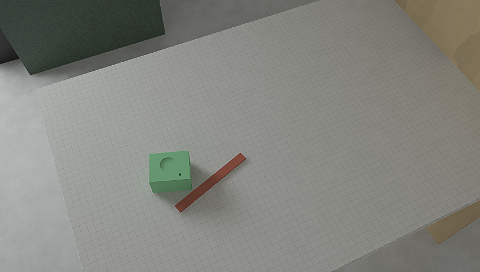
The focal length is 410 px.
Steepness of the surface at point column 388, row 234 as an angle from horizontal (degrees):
0 deg
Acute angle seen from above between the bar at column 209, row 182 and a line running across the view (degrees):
43 deg
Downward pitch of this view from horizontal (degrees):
59 deg
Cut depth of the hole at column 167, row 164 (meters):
0.004 m
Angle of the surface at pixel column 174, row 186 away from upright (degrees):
0 deg
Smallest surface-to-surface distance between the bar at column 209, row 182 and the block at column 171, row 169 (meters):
0.006 m
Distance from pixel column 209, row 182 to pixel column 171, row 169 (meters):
0.101 m
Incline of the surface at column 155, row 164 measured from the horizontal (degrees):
0 deg
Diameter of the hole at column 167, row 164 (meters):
0.037 m
